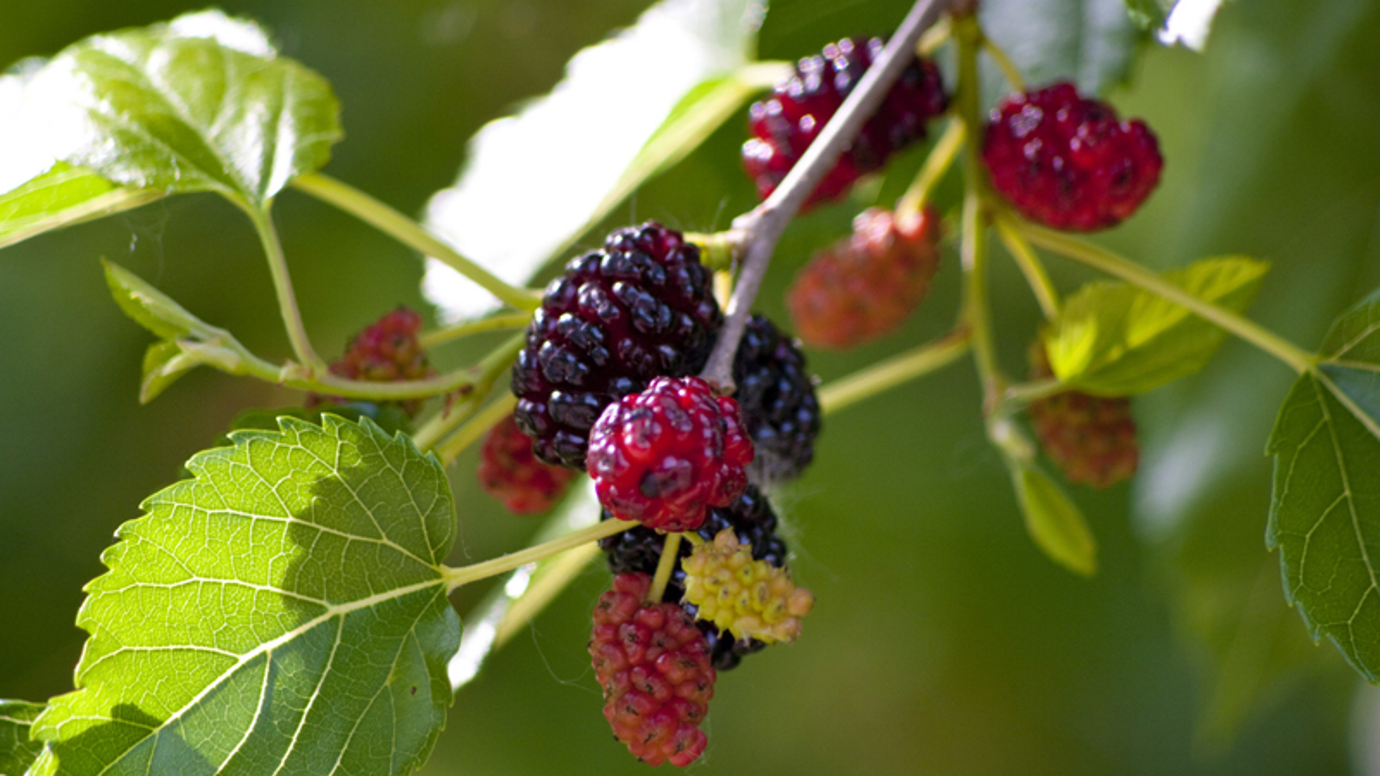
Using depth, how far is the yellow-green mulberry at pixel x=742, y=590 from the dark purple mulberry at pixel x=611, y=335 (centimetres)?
2.4 cm.

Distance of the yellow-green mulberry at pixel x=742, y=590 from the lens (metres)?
0.111 m.

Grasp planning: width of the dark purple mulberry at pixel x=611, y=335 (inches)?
0.5 in.

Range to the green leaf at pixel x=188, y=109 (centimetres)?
14.3 cm.

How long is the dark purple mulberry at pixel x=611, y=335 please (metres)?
0.020 m.

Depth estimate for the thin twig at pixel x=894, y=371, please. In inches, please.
6.4 in.

